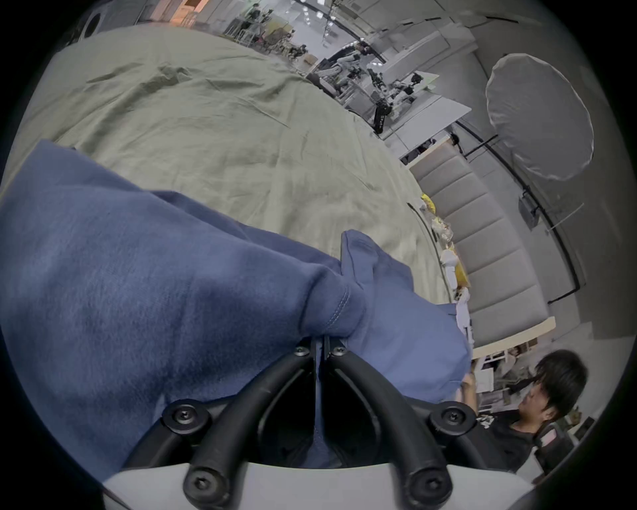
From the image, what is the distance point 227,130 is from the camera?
0.472 ft

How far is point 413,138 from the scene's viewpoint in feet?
7.487

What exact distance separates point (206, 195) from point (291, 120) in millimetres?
223

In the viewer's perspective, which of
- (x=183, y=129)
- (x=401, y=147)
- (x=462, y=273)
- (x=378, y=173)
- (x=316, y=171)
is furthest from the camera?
(x=401, y=147)

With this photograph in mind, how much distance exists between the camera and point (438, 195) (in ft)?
2.826

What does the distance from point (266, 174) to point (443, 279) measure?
50.8 centimetres

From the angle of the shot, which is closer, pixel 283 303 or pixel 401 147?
pixel 283 303

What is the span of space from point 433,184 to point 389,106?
1.995 meters

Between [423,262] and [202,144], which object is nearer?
[202,144]

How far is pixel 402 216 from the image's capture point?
15.93 inches

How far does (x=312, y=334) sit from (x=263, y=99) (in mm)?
329

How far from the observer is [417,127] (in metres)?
2.299

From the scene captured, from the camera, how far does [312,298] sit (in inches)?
4.24

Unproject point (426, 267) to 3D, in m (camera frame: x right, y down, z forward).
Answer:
(0.238, 0.025, 0.374)

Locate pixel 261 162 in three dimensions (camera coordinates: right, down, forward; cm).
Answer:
(-5.3, -8.8, 15.8)

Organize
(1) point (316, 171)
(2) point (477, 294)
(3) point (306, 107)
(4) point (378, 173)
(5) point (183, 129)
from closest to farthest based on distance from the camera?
(5) point (183, 129) < (1) point (316, 171) < (3) point (306, 107) < (4) point (378, 173) < (2) point (477, 294)

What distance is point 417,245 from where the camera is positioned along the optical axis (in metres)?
0.391

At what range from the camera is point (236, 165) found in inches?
5.32

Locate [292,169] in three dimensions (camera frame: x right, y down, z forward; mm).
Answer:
(-28, -90, 184)

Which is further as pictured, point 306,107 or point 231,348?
point 306,107

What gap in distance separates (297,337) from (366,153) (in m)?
0.510

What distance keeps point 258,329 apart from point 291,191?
12.4 centimetres

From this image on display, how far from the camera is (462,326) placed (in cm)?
44.8
